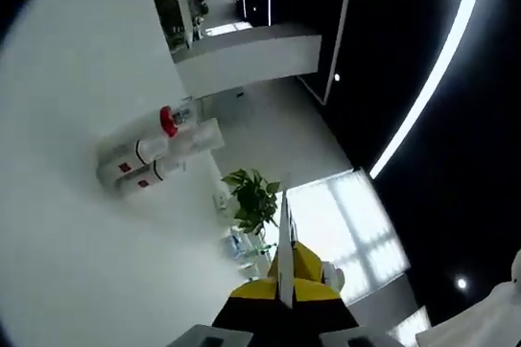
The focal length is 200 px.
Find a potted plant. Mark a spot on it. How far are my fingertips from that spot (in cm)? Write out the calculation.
Where the fingertips would meet: pixel (279, 262), depth ~ 12.4 cm
Potted plant: pixel (253, 193), depth ~ 108.7 cm
Forward = object depth - fingertip depth = 108.7 - 12.4 = 96.3 cm
Right of the fingertips ~ -15.7 cm
Down from the fingertips ~ -0.4 cm
Straight-line distance = sqrt(forward**2 + right**2 + down**2) = sqrt(96.3**2 + (-15.7)**2 + (-0.4)**2) = 97.6 cm
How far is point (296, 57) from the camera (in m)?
2.48
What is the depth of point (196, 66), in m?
2.10
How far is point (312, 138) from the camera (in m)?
3.08
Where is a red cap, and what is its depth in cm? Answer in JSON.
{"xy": [166, 121], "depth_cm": 22.6}
